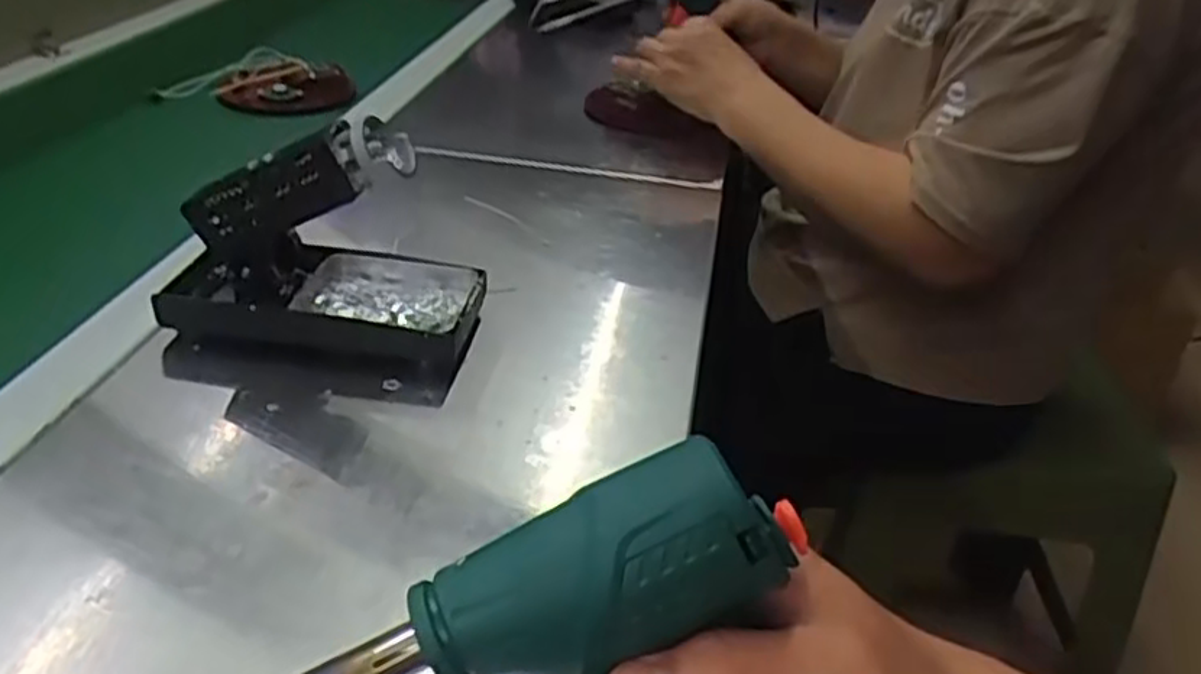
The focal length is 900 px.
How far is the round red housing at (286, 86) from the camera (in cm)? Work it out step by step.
Edges: (214, 95), (357, 95)
Physical size: about 13.5 cm
Size in pixels = 357 - 214 = 143 px
Depth = focal length * physical size / size in pixels = 900 * 13.5 / 143 = 85.0 cm
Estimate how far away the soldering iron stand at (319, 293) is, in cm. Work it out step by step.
Edges: (152, 295), (485, 293)
Physical size: about 17.9 cm
Size in pixels = sqrt((485 - 152)^2 + (295 - 293)^2) = 333 px
Depth = focal length * physical size / size in pixels = 900 * 17.9 / 333 = 48.4 cm
